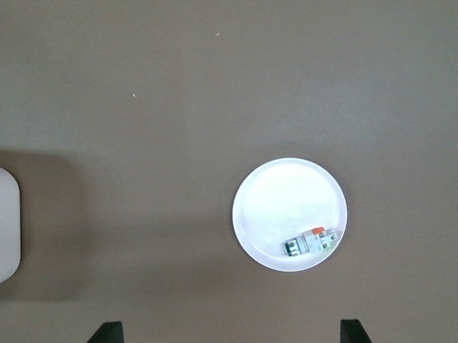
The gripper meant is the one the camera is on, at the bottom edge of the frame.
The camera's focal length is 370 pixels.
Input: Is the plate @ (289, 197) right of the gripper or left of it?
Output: Right
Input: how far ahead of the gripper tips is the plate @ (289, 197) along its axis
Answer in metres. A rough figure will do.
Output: 0.44 metres
